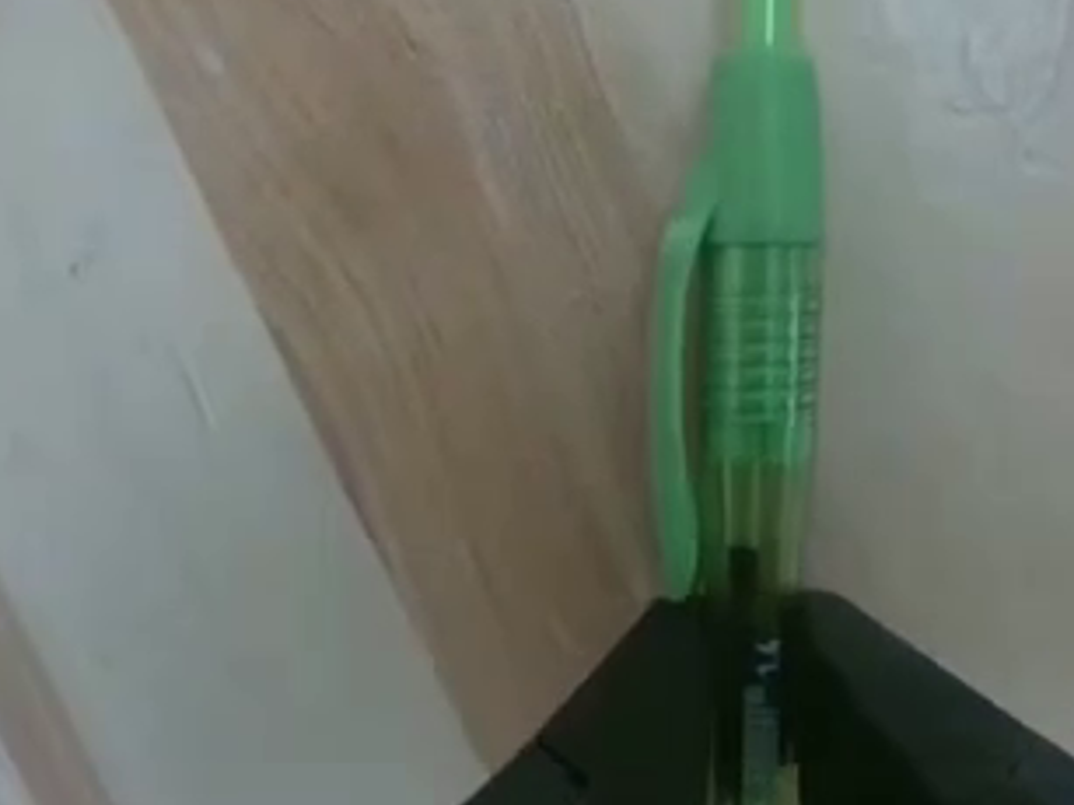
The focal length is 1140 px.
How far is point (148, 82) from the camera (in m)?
0.10
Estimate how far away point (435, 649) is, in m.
0.11
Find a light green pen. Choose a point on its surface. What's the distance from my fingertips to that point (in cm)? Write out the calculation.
Where the fingertips would meet: at (744, 644), depth ≈ 10.9 cm
Light green pen: at (743, 246), depth ≈ 9.7 cm
Forward = object depth - fingertip depth = 9.7 - 10.9 = -1.2 cm
Right of the fingertips ≈ -0.1 cm
Down from the fingertips ≈ -3.6 cm
Straight-line distance = √(forward² + right² + down²) = √((-1.2)² + (-0.1)² + (-3.6)²) = 3.8 cm
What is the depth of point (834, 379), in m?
0.10
